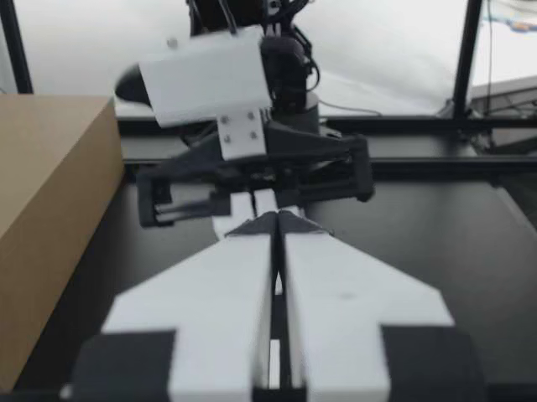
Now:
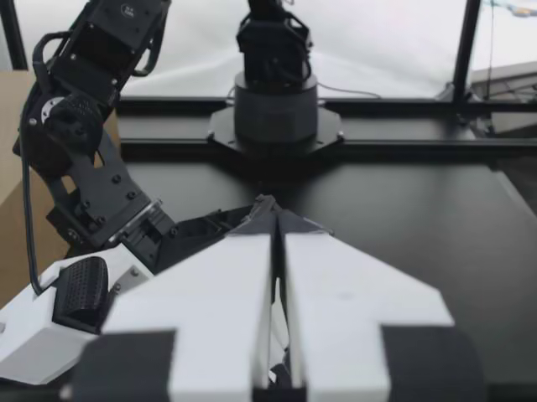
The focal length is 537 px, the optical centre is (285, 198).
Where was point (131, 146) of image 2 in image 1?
[133, 166]
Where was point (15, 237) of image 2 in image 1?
[20, 259]
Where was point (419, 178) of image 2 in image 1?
[420, 195]
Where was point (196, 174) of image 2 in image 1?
[199, 193]
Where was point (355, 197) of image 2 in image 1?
[357, 214]
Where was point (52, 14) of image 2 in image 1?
[57, 37]
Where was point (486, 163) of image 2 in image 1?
[487, 179]
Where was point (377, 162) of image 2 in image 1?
[379, 180]
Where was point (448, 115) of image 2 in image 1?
[449, 131]
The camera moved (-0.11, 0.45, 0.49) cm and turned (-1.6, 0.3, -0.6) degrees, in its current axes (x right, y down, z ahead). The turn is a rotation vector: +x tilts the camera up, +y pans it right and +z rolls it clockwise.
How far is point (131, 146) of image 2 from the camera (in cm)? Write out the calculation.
Match in image 1: (133, 166)
Lens distortion: small
Without the rotation = (133, 166) rotated by (1.6, -0.3, 0.6) degrees = (130, 149)
Shift in y = 149 - 146 = 3 px, too small to triangulate
Depth by eye ≈ 77.2 cm
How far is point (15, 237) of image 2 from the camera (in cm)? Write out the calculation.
Match in image 1: (20, 259)
Lens distortion: small
Without the rotation = (20, 259) rotated by (1.6, -0.3, 0.6) degrees = (17, 241)
Shift in y = 241 - 237 = 4 px, too small to triangulate
Depth by eye ≈ 46.0 cm
